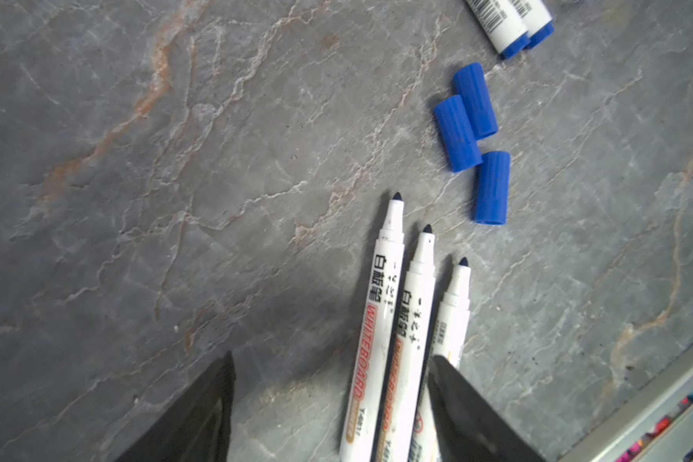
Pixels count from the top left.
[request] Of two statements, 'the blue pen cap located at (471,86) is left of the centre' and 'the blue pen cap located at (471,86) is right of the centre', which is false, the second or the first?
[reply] the first
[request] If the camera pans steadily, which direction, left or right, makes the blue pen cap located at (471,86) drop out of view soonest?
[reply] left
